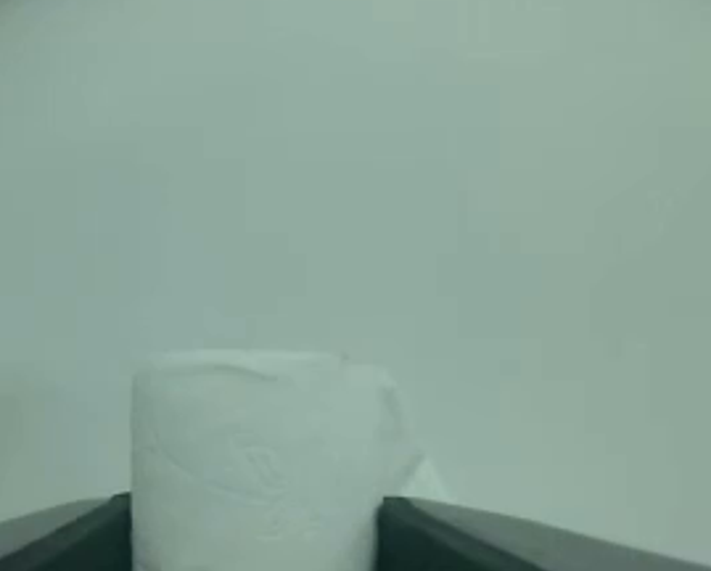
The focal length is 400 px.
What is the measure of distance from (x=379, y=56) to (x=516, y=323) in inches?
12.26

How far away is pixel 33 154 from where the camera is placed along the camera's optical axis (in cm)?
35.2

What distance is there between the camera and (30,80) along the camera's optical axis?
1.414 feet

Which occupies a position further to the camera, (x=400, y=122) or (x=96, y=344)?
(x=400, y=122)

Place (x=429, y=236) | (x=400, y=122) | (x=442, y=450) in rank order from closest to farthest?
(x=442, y=450), (x=429, y=236), (x=400, y=122)

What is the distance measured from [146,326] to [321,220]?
15.6 centimetres

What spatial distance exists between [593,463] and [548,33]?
1.542 feet

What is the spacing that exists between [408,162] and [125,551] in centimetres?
32.9

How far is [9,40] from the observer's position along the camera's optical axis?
0.518 meters

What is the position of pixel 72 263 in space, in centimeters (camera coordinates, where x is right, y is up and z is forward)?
(-24.1, 2.2, 28.7)

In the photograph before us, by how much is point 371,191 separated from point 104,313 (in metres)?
0.234

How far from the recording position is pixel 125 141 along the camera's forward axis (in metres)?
0.353

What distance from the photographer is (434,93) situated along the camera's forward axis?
37.9 cm

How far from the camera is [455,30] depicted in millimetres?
437

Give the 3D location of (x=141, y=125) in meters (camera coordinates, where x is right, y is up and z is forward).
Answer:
(-0.218, 0.174, 0.364)

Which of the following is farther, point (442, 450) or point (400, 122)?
point (400, 122)

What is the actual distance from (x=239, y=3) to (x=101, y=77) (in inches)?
8.68

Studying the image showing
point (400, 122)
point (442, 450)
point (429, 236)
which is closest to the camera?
point (442, 450)

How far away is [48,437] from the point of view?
221 mm

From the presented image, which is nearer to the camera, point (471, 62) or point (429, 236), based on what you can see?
point (429, 236)

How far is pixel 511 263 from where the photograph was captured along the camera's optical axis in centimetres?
29.8

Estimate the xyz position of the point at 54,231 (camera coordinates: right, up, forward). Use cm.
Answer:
(-27.7, 5.5, 30.1)

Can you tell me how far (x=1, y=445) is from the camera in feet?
0.698
